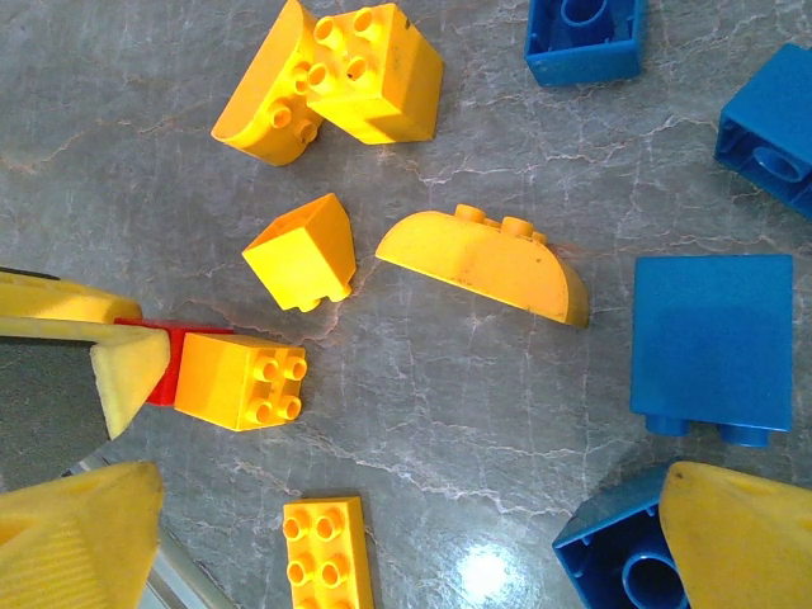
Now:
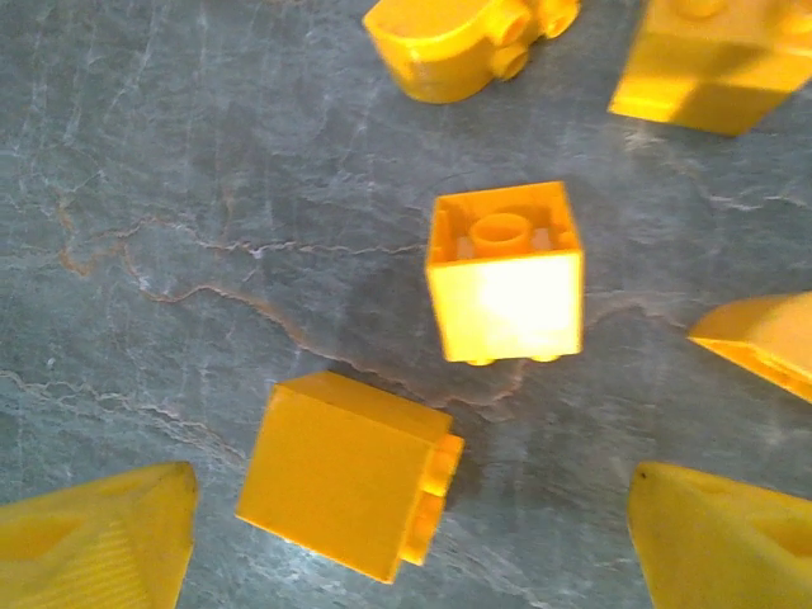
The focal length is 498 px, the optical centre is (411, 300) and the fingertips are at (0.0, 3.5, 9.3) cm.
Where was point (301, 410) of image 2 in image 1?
[197, 343]
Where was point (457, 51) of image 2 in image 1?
[260, 136]
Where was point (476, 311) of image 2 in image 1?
[275, 272]
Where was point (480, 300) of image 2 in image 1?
[274, 266]
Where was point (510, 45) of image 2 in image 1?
[290, 124]
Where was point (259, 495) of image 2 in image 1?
[182, 394]
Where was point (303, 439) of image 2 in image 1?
[198, 358]
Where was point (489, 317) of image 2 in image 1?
[283, 275]
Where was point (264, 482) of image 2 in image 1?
[184, 387]
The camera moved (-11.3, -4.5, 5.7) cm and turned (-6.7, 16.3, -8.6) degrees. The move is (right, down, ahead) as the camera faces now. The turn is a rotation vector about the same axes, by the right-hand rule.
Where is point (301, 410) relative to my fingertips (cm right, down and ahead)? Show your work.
Match in image 1: (197, 343)
Lens distortion: small
Corrected for the turn = (197, 343) rotated by (6.7, -16.3, 8.6) degrees = (0, 236)
Shift in x = 0 - 301 = -301 px
Pixels from centre = 0 - 411 = -411 px
Depth = (focal length * move right - pixels from centre * move ahead) / shift = (498 * (-11.3) - (-411) * 5.7) / (-301) = (-5627.4 - (-2342.7)) / (-301) = -3284.7 / (-301) = 10.9 cm
Right of the camera = (x - centre x) * depth / focal length = (301 - 411) * 10.9 / 498 = -2.4 cm
Down from the camera = (y - centre y) * depth / focal length = (410 - 300) * 10.9 / 498 = 2.4 cm
Offset = (right, down, depth) - fingertips = (-2.4, 2.4, 10.9) - (0.0, 3.5, 9.3) = (-2.4, -1.1, 1.6) cm
Between the fingers? no
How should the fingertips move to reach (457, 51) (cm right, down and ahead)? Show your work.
Match in image 1: (260, 136)
Lens distortion: small
Corrected for the turn = (260, 136) rotated by (6.7, -16.3, 8.6) degrees = (110, 3)
Shift in x = 110 - 457 = -347 px
Pixels from centre = 110 - 411 = -301 px
Depth = (focal length * move right - pixels from centre * move ahead) / shift = (498 * (-11.3) - (-301) * 5.7) / (-347) = (-5627.4 - (-1715.7)) / (-347) = -3911.7 / (-347) = 11.3 cm
Right of the camera = (x - centre x) * depth / focal length = (457 - 411) * 11.3 / 498 = 1.0 cm
Down from the camera = (y - centre y) * depth / focal length = (51 - 300) * 11.3 / 498 = -5.7 cm
Offset = (right, down, depth) - fingertips = (1.0, -5.7, 11.3) - (0.0, 3.5, 9.3) = (1.0, -9.2, 2.0) cm
Between the fingers? no
